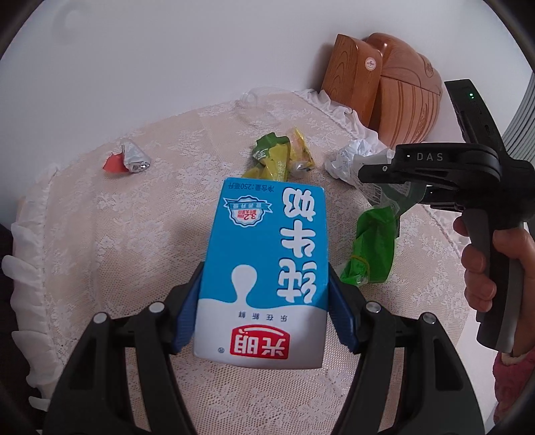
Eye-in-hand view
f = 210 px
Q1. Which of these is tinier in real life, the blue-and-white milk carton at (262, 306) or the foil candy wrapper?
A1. foil candy wrapper

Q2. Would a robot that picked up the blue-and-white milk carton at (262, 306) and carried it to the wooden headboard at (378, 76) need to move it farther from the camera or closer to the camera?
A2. farther

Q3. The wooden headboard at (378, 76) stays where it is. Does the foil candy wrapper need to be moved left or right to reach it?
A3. right

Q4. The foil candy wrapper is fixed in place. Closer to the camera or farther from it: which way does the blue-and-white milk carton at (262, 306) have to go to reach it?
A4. farther

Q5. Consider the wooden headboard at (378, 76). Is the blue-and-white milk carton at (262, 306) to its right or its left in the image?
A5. left

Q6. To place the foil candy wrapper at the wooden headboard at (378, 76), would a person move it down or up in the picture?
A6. up

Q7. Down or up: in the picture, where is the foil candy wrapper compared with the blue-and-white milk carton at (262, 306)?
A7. up

